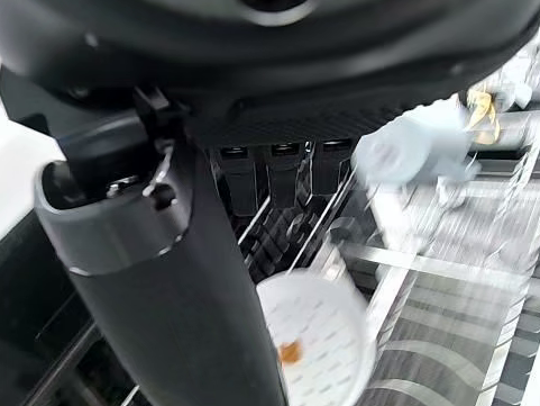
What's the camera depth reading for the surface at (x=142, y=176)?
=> 6.1 cm
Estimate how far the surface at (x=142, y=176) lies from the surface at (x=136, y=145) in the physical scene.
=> 0.6 cm
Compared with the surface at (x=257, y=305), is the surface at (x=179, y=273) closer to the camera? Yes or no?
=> yes
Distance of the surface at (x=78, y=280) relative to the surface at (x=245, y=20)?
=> 5.2 cm
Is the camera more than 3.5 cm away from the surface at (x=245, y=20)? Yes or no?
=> yes
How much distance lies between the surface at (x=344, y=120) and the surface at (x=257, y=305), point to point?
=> 4.7 cm
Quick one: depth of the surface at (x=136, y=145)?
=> 5.8 cm
